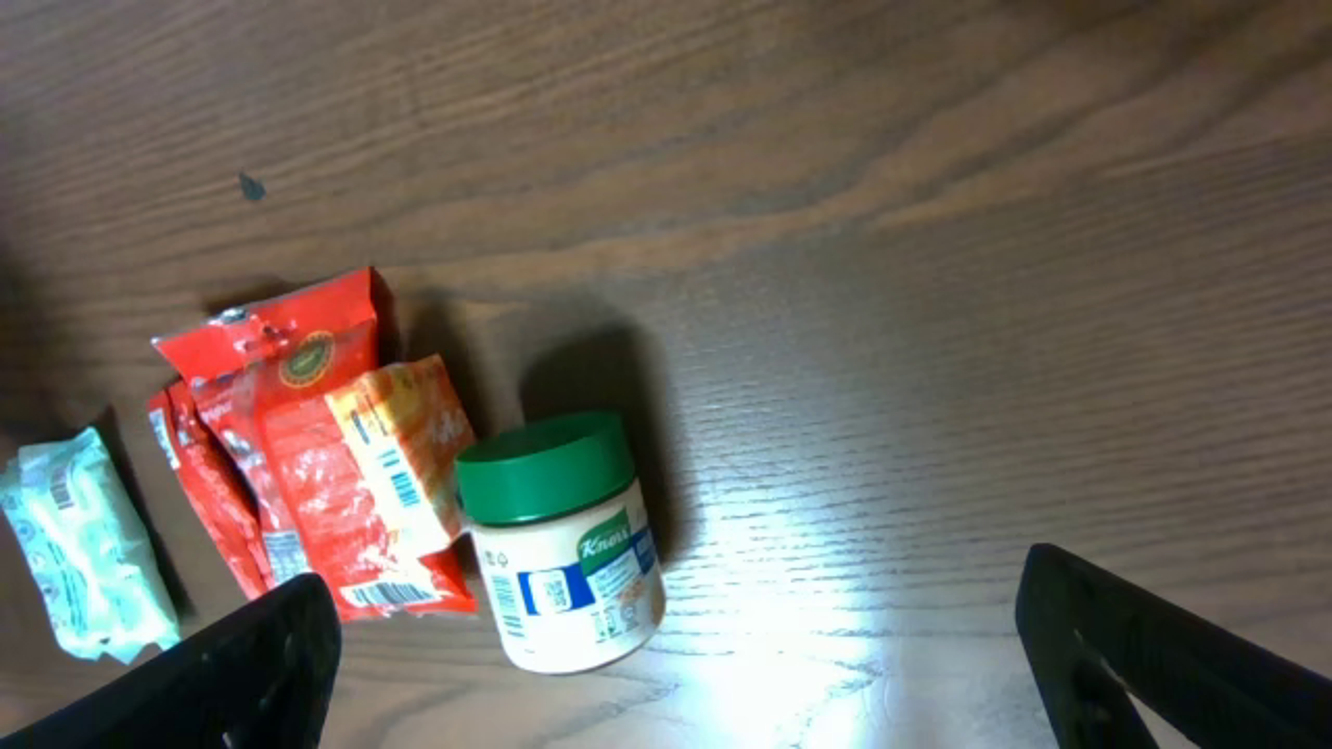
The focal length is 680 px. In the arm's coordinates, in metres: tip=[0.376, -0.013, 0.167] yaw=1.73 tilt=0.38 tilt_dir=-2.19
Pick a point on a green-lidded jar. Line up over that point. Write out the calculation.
Green-lidded jar: at (548, 477)
Where the gripper would land: (786, 389)
Gap right in the picture ~ -0.074 m
Gap up in the picture ~ -0.025 m
Picture right, in the arm's axes = (cos(yaw), sin(yaw)) = (cos(1.73), sin(1.73)) = (-0.159, 0.987)
Picture up, in the arm's axes = (-sin(yaw), cos(yaw)) = (-0.987, -0.159)
Move = gap right * picture right + gap up * picture up = -0.074 * (-0.159, 0.987) + (-0.025) * (-0.987, -0.159) = (0.036, -0.069) m
Goal = tip + move = (0.376, -0.013) + (0.036, -0.069) = (0.412, -0.082) m
Distance to move = sqrt(0.036**2 + (-0.069)**2) = 0.078 m
Lined up already (within 0.02 m)? 0.078 >= 0.02, so no
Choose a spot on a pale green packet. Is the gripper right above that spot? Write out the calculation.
Pale green packet: at (67, 506)
Where the gripper would land: (786, 389)
Gap right in the picture ~ -0.380 m
Gap up in the picture ~ -0.084 m
Picture right, in the arm's axes = (cos(yaw), sin(yaw)) = (cos(1.73), sin(1.73)) = (-0.159, 0.987)
Picture up, in the arm's axes = (-sin(yaw), cos(yaw)) = (-0.987, -0.159)
Move = gap right * picture right + gap up * picture up = -0.380 * (-0.159, 0.987) + (-0.084) * (-0.987, -0.159) = (0.143, -0.362) m
Goal = tip + move = (0.376, -0.013) + (0.143, -0.362) = (0.519, -0.375) m
Distance to move = sqrt(0.143**2 + (-0.362)**2) = 0.389 m
Lined up (within 0.02 m)? 0.389 >= 0.02, so no
